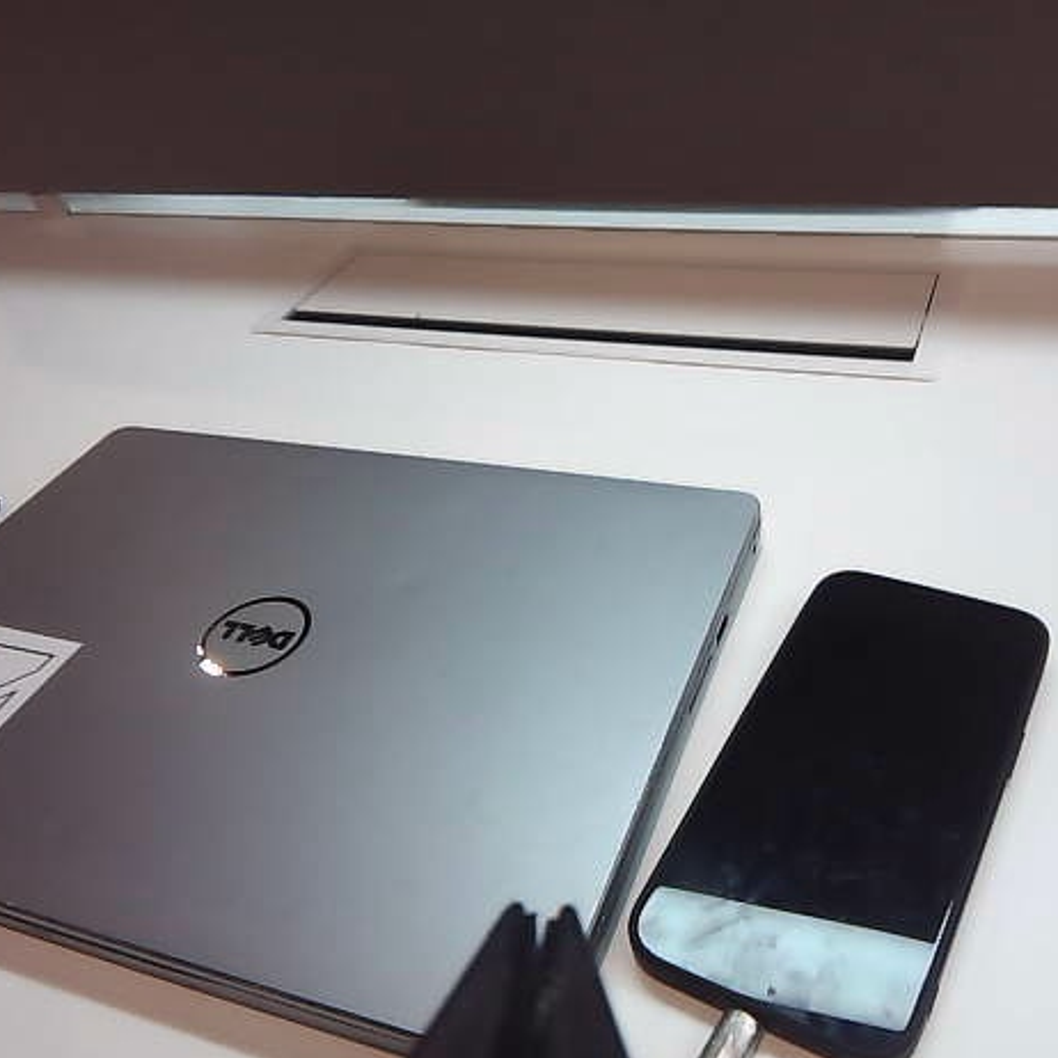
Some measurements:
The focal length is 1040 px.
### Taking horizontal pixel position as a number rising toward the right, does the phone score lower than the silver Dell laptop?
No.

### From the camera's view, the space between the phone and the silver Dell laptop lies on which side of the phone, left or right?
Left.

